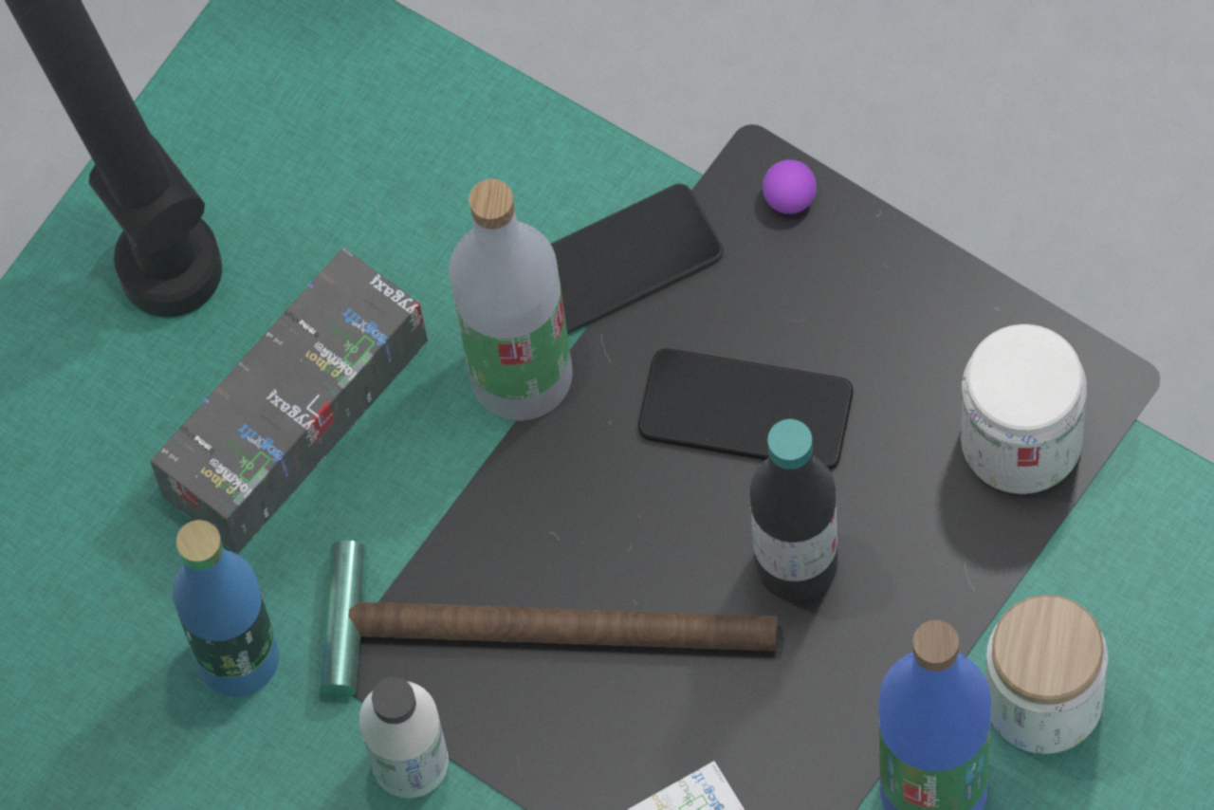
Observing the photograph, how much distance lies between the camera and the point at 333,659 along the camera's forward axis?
3.737m

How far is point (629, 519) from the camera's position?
12.452 ft

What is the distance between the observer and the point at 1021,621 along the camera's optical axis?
3.632 metres

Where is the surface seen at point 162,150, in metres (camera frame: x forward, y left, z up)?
(3.766, 0.320, 0.184)

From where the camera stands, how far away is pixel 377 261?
153.10 inches

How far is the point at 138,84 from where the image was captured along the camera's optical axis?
15.715 feet

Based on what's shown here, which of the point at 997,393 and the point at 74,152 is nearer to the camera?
the point at 997,393

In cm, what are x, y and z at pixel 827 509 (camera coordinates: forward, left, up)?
(363.9, -15.4, -7.3)

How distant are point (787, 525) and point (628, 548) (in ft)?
0.621

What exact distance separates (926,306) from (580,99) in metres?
0.970

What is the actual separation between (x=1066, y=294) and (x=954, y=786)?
114.4cm

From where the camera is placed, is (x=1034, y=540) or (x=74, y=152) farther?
(x=74, y=152)

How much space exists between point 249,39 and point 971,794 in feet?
2.729

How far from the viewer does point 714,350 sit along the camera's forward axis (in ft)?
12.611

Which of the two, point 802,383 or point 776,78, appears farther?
point 776,78

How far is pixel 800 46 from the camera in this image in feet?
15.648

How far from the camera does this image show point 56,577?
3804 millimetres
